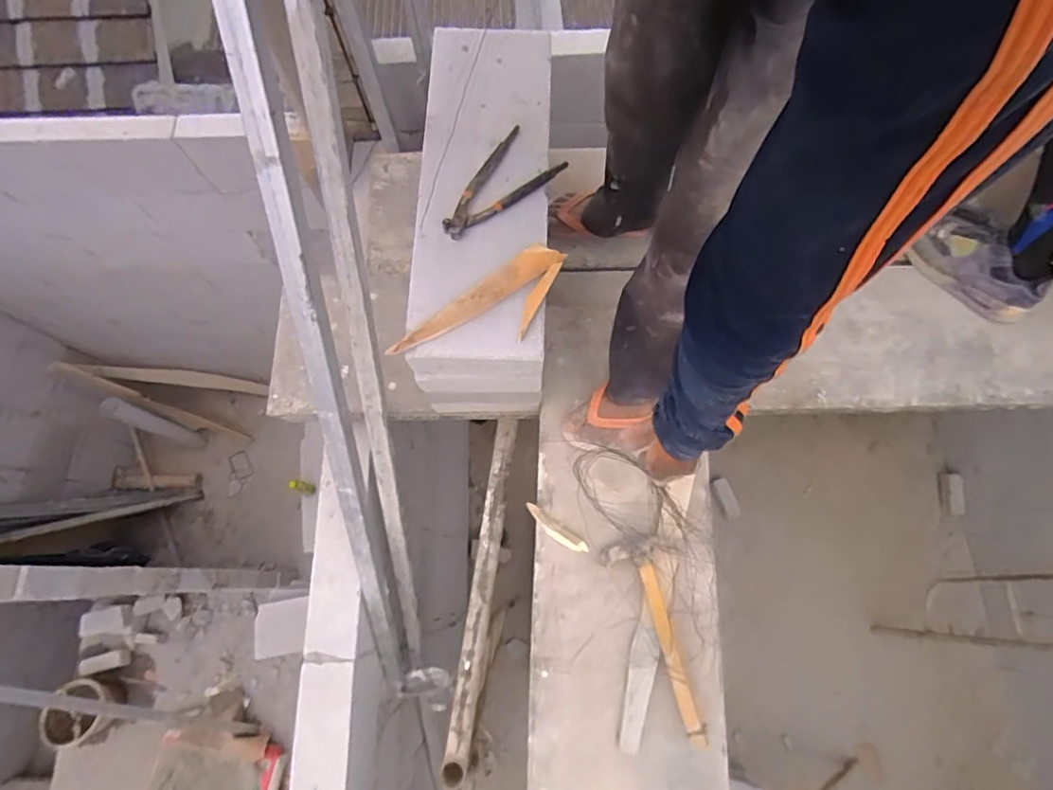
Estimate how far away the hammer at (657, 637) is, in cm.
84.3
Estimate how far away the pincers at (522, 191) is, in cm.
84.3
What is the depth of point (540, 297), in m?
0.785
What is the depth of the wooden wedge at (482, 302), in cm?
79.4
